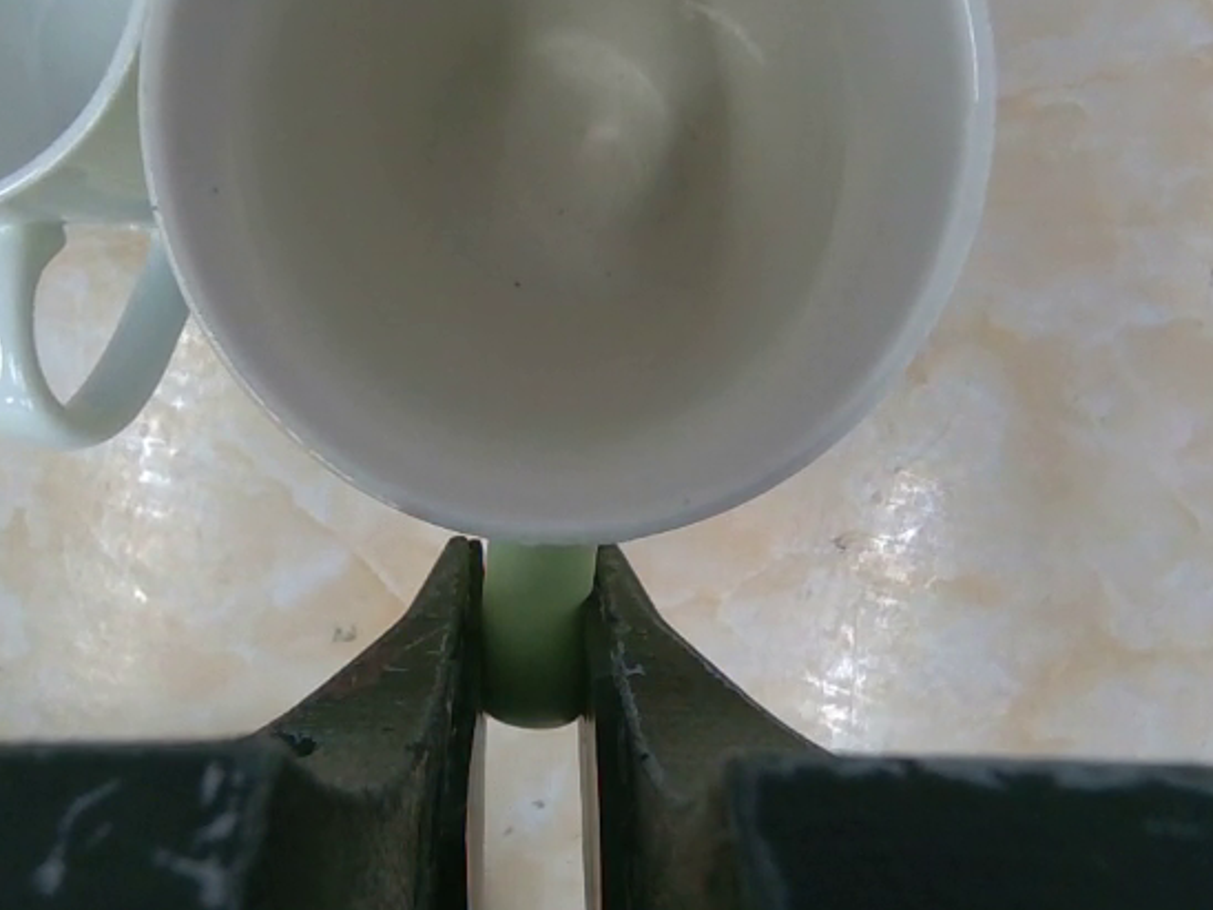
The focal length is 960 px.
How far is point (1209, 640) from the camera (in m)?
0.221
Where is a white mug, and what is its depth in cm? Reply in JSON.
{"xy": [707, 224], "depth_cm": 11.5}
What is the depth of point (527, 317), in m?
0.116
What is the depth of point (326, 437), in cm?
9.0
